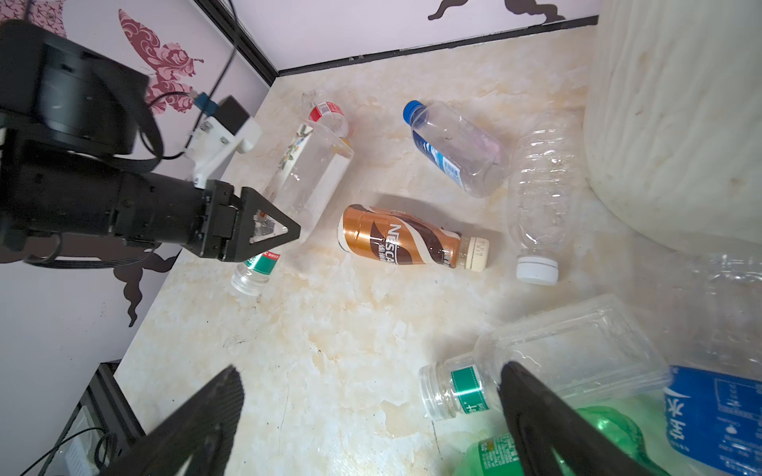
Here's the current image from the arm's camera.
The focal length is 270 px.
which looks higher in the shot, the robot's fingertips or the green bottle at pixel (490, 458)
the robot's fingertips

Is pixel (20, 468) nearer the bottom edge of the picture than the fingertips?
yes

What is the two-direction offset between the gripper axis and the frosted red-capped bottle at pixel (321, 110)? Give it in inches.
left: 3.3 in, up: 2.2 in

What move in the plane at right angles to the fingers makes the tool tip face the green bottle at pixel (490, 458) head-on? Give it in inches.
right: 3.3 in, down: 5.2 in

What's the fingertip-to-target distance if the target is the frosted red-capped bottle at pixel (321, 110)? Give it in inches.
16.1 in

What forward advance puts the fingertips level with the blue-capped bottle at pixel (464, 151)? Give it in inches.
9.0 in

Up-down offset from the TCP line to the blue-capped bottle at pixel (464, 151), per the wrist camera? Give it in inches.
up: 1.2 in

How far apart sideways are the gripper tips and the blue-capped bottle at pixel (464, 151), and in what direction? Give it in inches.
right: 3.8 in

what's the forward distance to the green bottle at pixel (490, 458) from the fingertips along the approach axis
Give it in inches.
1.5 in

